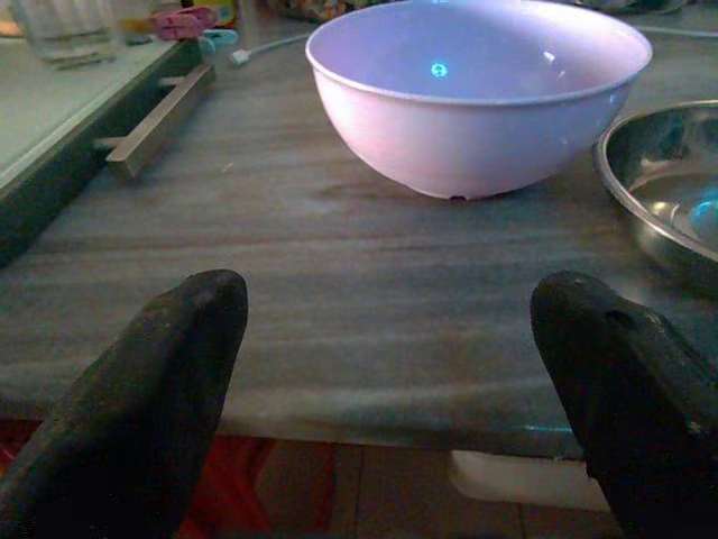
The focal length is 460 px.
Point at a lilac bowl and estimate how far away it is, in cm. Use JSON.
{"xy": [454, 84], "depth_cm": 24.8}
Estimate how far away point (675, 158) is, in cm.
21.0
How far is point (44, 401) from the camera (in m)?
0.15
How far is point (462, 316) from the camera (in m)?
0.17
